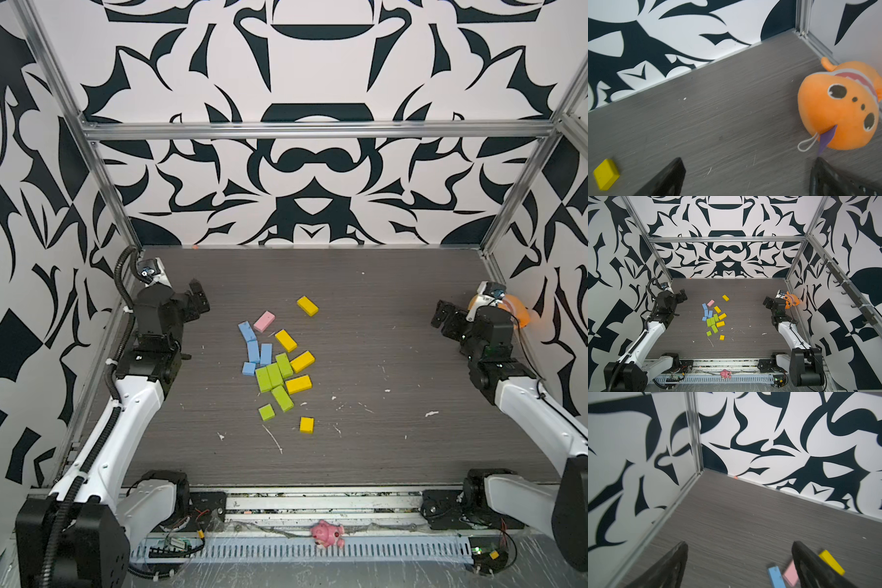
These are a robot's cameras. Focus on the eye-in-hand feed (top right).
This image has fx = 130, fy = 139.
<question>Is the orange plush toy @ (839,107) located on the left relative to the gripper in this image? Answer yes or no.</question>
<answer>No.</answer>
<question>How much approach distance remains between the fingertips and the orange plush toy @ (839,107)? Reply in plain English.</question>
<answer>The orange plush toy @ (839,107) is 3.4 in ahead.</answer>
